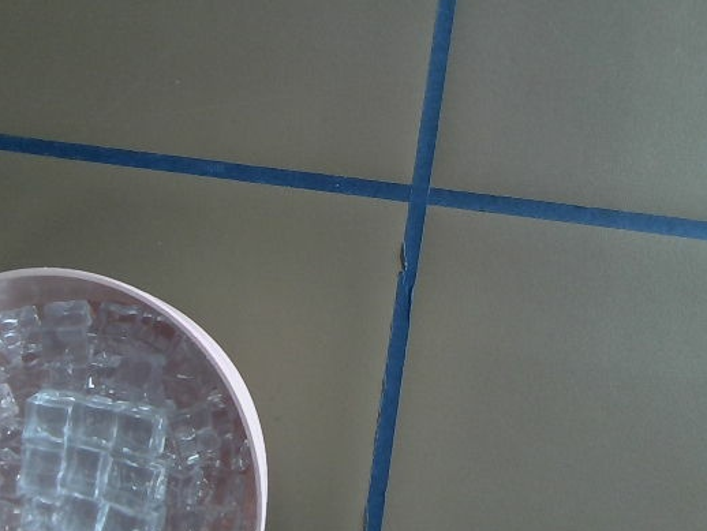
1. Please tell me the depth of the surface at 441,103 as seen from the camera.
A) 14.2 inches B) 20.4 inches
A
2. Please tell me the depth of the surface at 262,128 as seen from the camera.
A) 22.3 inches B) 9.6 inches C) 33.8 inches D) 14.6 inches
D
3. Please tell me the depth of the surface at 34,385 as seen from the camera.
A) 101.7 inches B) 25.9 inches C) 13.1 inches D) 51.3 inches
C
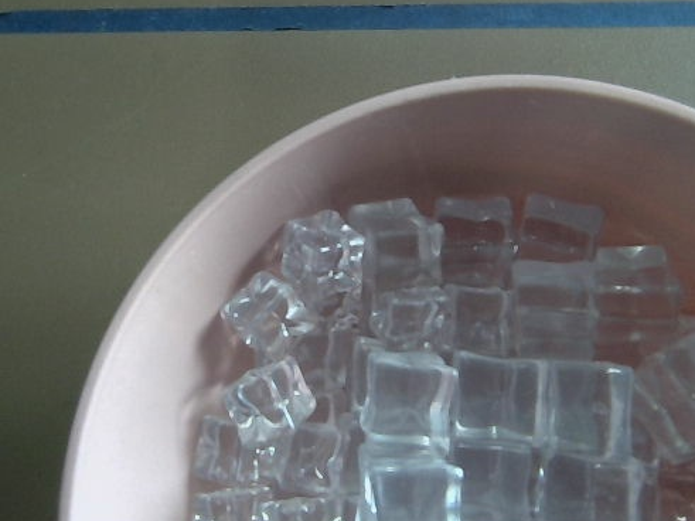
4. Please tell me the depth of the surface at 138,518 as seen from the camera.
A) 3.6 inches B) 6.8 inches C) 1.9 inches
B
5. Please tell me the depth of the surface at 310,298 as seen from the camera.
A) 16.4 inches B) 34.9 inches C) 7.7 inches
C
6. Please tell me the depth of the surface at 616,162 as seen from the camera.
A) 14.0 inches B) 57.3 inches C) 6.9 inches D) 28.3 inches
C
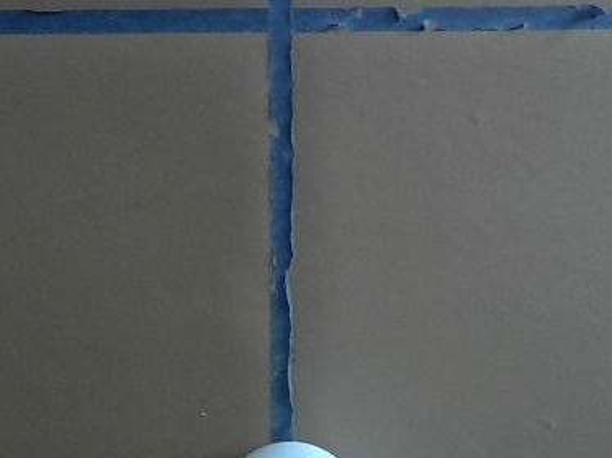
7. Please tell me the depth of the surface at 103,421 as seen from the camera.
A) 46.6 inches B) 11.9 inches C) 29.6 inches D) 18.8 inches
B
8. Please tell me the depth of the surface at 267,218 as seen from the camera.
A) 40.9 inches B) 18.1 inches C) 27.2 inches D) 12.0 inches
D
9. Please tell me the depth of the surface at 90,455 as seen from the camera.
A) 11.9 inches B) 8.3 inches
A
